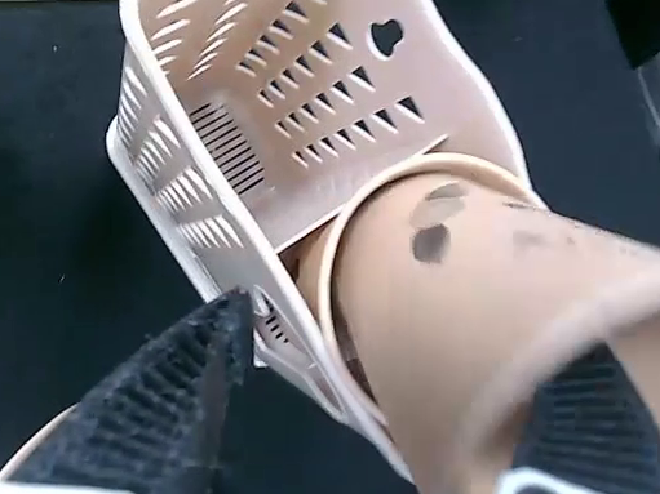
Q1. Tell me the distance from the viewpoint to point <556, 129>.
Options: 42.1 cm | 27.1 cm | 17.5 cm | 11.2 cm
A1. 42.1 cm

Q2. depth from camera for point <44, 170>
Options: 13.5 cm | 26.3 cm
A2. 26.3 cm

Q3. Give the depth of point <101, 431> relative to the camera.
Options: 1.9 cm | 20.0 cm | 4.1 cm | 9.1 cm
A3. 9.1 cm

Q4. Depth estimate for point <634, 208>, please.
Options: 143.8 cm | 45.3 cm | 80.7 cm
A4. 45.3 cm

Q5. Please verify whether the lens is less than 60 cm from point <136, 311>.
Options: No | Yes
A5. Yes

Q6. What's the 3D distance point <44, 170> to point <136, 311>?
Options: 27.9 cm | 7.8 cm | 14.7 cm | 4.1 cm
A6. 7.8 cm

